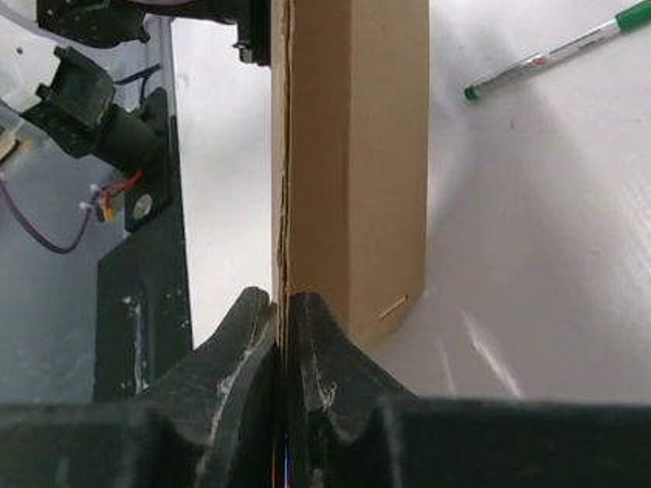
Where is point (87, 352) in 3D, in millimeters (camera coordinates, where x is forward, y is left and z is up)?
(601, 239, -109)

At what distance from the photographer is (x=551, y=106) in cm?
38.0

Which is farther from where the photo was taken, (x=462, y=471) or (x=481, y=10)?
(x=481, y=10)

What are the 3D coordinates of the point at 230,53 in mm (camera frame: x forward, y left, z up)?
(673, 107, 214)

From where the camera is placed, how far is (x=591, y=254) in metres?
0.328

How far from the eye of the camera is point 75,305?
2.160ft

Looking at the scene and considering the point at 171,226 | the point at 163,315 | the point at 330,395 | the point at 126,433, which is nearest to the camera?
the point at 126,433

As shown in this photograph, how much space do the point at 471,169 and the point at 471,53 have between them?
9.9 cm

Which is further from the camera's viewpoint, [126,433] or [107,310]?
[107,310]

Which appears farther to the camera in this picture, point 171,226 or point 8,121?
point 8,121

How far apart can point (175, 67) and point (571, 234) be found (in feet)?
1.861

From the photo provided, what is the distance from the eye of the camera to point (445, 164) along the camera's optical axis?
1.356ft

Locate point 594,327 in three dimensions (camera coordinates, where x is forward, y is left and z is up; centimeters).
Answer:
(31.2, -13.5, -4.2)

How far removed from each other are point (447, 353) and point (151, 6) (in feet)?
1.003

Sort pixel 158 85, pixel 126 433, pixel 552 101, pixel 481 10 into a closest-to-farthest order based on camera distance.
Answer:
pixel 126 433, pixel 552 101, pixel 481 10, pixel 158 85

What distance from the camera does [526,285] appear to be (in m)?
0.343

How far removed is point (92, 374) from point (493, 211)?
41.4 cm

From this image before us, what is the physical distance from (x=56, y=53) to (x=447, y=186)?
40.9 cm

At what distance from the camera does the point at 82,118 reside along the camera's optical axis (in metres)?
0.587

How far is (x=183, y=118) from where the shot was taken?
683 millimetres

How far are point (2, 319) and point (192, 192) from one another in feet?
1.195

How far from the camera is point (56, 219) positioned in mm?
784

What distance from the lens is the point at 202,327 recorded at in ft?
1.665
